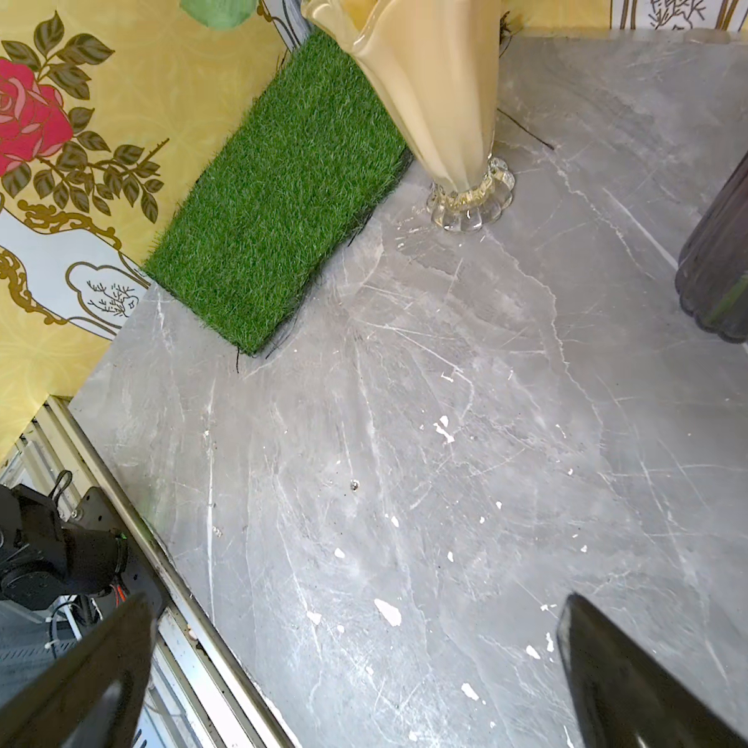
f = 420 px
Please report the distance between the fingertips and the cream-amber vase located at (421, 45). approximately 30.0 centimeters
